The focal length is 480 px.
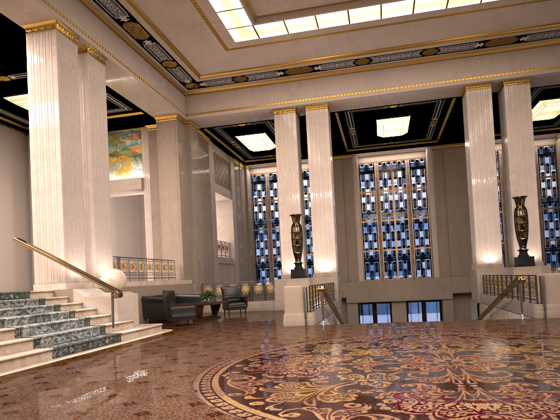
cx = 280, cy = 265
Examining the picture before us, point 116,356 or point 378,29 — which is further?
point 378,29

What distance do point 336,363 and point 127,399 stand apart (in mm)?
2250

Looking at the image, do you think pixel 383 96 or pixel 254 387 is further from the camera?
pixel 383 96

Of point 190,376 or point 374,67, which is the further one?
point 374,67

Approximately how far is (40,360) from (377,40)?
11.5 meters

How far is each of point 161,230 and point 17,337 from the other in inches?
342

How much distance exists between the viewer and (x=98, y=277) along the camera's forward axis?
417 inches

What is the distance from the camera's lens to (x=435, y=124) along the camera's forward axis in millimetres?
18193

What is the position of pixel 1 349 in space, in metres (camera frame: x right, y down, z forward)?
(-3.59, 1.09, 6.23)

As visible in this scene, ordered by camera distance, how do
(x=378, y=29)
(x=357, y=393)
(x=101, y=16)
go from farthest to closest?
(x=378, y=29)
(x=101, y=16)
(x=357, y=393)

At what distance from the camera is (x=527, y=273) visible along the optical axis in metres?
12.2

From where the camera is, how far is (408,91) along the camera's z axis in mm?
14358

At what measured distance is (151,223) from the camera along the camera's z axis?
53.1 feet

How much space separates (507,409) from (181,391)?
102 inches

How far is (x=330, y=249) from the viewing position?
14863 mm

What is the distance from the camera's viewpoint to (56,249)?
31.4 ft

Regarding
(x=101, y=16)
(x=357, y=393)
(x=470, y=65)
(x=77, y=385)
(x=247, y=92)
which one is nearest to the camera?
(x=357, y=393)

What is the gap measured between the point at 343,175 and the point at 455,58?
8108mm

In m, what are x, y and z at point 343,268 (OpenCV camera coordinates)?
(2.81, 0.15, 21.44)

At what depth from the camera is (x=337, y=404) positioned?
11.7 feet

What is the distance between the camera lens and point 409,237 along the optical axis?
21.5 meters

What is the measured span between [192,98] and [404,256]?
37.4ft

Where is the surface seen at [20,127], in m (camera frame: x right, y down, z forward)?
(-8.64, -4.58, 16.04)
